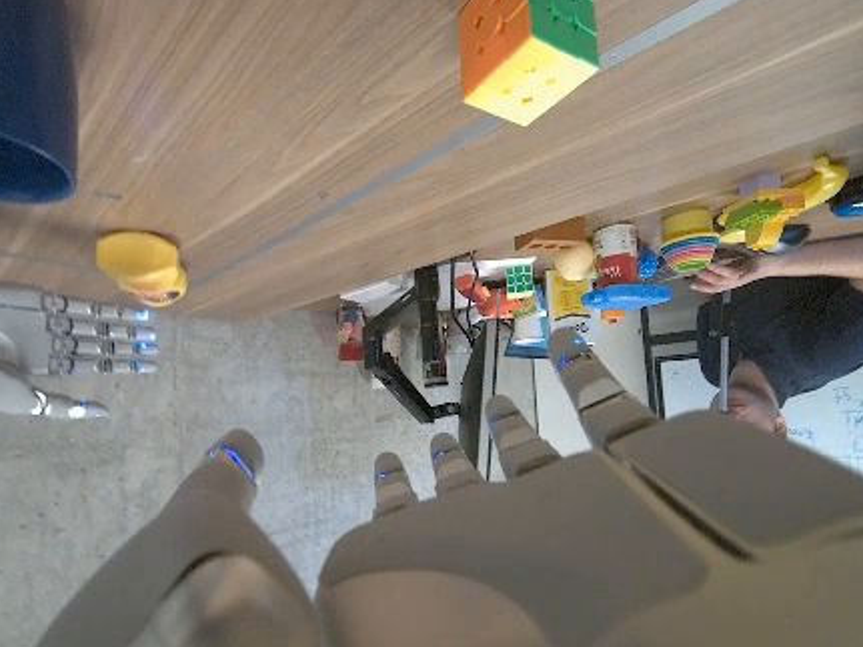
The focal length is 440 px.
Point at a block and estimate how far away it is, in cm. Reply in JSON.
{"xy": [531, 47], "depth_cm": 23.3}
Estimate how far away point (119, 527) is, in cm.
94.2
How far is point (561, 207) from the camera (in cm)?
55.8
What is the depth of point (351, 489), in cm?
136.8
